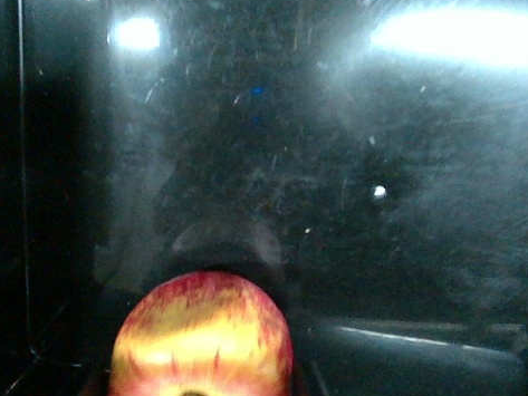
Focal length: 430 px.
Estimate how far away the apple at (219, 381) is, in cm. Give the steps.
True size ≈ 5.8 cm
Edge pixels: (109, 381), (289, 381)
Apparent size = 289 - 109 = 180 px
Depth = focal length · true size / apparent size = 430 · 5.8 / 180 = 13.9 cm
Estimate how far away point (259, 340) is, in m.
0.138
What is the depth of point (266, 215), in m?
0.181
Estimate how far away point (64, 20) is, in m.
0.165
